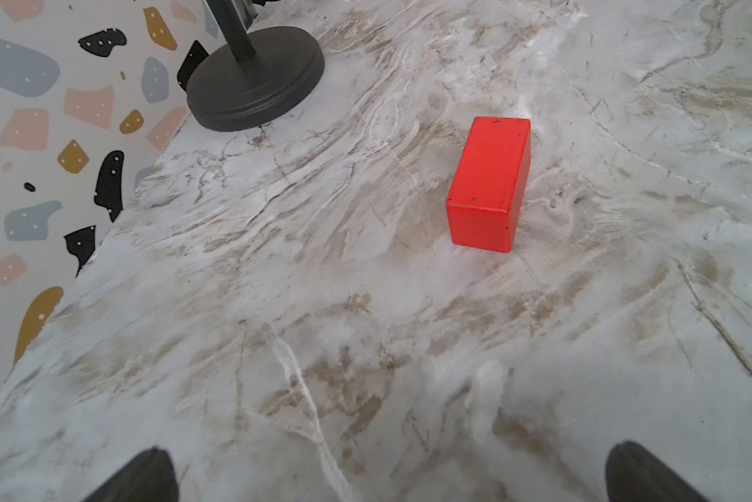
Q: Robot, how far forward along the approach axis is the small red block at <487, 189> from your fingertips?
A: about 0.118 meters
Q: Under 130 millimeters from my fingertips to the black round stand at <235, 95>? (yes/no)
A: no
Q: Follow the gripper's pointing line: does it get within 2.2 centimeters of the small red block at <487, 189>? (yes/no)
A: no
